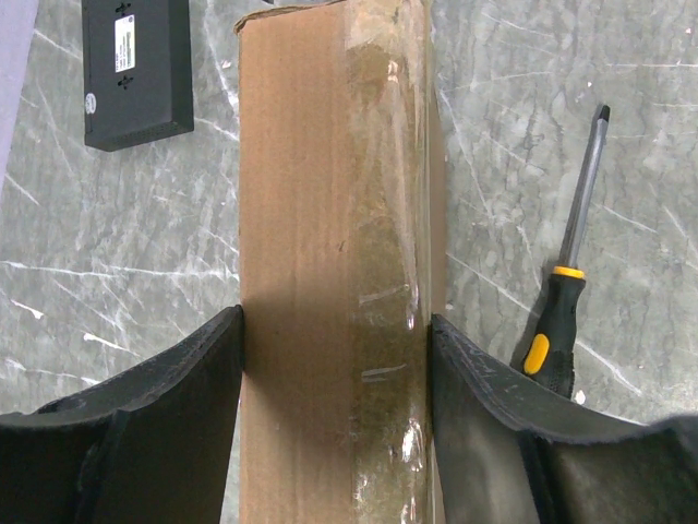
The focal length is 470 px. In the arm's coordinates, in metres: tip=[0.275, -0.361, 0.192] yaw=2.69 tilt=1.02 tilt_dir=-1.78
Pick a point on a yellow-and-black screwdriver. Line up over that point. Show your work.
Yellow-and-black screwdriver: at (551, 355)
Where the gripper would land: (339, 320)
Error right in the picture ≈ 0.063 m
Error up in the picture ≈ -0.022 m
Picture right, in the arm's axes = (cos(yaw), sin(yaw)) = (cos(2.69), sin(2.69)) = (-0.900, 0.436)
Picture up, in the arm's axes = (-sin(yaw), cos(yaw)) = (-0.436, -0.900)
Move = error right × picture right + error up × picture up = 0.063 × (-0.900, 0.436) + (-0.022) × (-0.436, -0.900) = (-0.047, 0.047) m
New position = tip + move = (0.275, -0.361) + (-0.047, 0.047) = (0.228, -0.314) m
Length of the move = √((-0.047)² + 0.047²) = 0.066 m
Lined up before the move (within 0.02 m)? 0.066 ≥ 0.02, so no
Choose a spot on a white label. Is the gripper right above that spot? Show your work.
White label: at (127, 22)
Where the gripper would land: (339, 320)
Error right in the picture ≈ -0.263 m
Error up in the picture ≈ 0.242 m
Picture right, in the arm's axes = (cos(yaw), sin(yaw)) = (cos(2.69), sin(2.69)) = (-0.900, 0.436)
Picture up, in the arm's axes = (-sin(yaw), cos(yaw)) = (-0.436, -0.900)
Move = error right × picture right + error up × picture up = -0.263 × (-0.900, 0.436) + 0.242 × (-0.436, -0.900) = (0.131, -0.332) m
New position = tip + move = (0.275, -0.361) + (0.131, -0.332) = (0.406, -0.693) m
Length of the move = √(0.131² + (-0.332)²) = 0.357 m
Lined up (within 0.02 m)? 0.357 ≥ 0.02, so no
